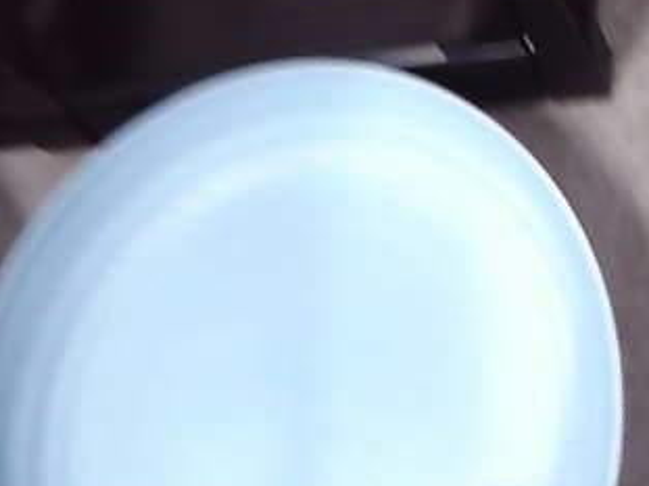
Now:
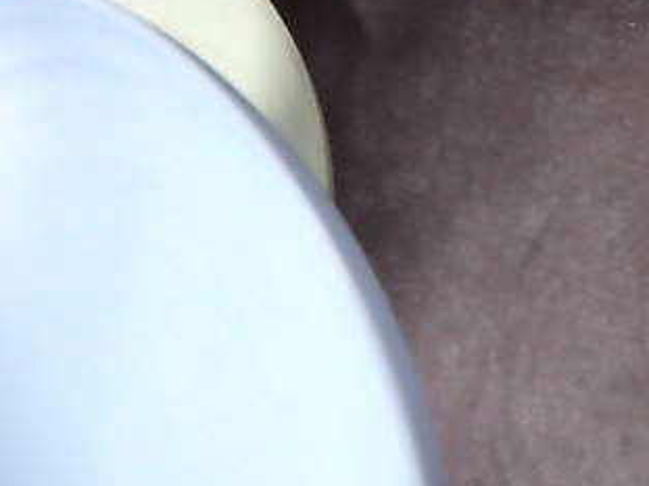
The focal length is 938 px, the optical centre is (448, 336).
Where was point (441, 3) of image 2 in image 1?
[75, 175]
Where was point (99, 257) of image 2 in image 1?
out of view
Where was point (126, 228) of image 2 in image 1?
out of view
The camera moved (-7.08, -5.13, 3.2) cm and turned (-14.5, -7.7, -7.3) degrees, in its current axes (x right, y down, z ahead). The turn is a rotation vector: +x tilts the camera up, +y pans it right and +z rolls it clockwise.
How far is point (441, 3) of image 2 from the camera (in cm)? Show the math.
Same point in image 1: (75, 175)
Lens distortion: small
With the camera's turn undone = (75, 175) rotated by (14.5, 7.7, 7.3) degrees = (229, -115)
Disparity in x = 229 − 441 = -212 px
Pixels from centre = 229 − 448 = -219 px
Depth = (focal length × move right − pixels from centre × move ahead) / disparity = (938 × (-7.08) − (-219) × 3.2) / (-212) = (-6641.04 − (-700.8)) / (-212) = -5940.24 / (-212) = 28.0 cm
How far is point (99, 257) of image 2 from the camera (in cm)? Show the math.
Same point in image 1: out of view, so can't triangulate
Depth by eye ≈ 17.7 cm
